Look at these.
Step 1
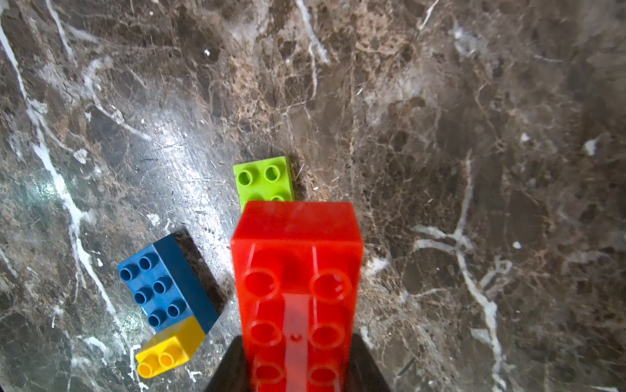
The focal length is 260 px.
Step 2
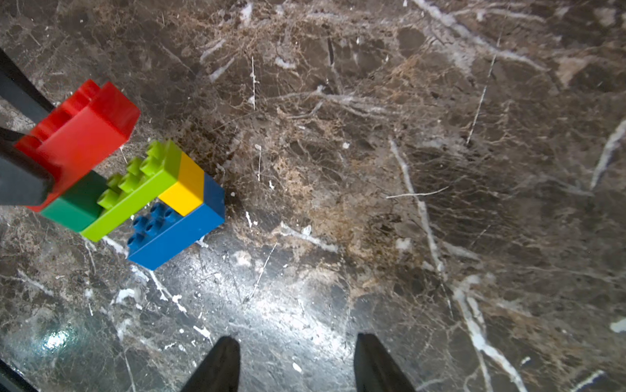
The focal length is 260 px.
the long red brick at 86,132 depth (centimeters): 10.9
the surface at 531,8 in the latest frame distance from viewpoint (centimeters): 15.6
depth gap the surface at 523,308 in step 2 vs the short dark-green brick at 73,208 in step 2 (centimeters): 3.0
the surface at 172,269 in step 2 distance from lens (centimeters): 19.2
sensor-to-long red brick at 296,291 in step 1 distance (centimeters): 6.7
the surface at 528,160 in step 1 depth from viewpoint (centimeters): 14.5
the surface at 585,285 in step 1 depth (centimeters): 15.3
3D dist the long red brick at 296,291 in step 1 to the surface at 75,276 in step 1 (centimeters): 21.3
